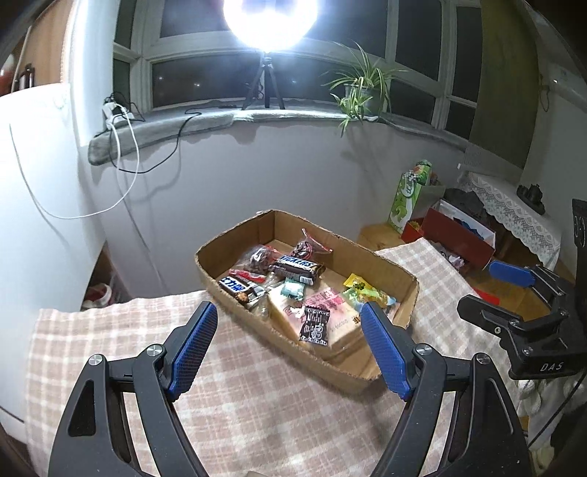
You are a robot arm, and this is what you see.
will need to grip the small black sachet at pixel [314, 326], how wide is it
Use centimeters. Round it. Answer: ~2 centimeters.
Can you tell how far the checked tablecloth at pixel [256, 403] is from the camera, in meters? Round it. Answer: ~0.19 meters.
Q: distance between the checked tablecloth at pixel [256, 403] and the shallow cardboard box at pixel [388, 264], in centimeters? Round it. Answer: ~23 centimeters.
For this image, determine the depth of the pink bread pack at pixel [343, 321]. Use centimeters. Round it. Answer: ~22 centimeters.
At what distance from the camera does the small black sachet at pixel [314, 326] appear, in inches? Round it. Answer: ~8 inches.
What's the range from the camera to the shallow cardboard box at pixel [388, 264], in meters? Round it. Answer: ~0.28 meters.
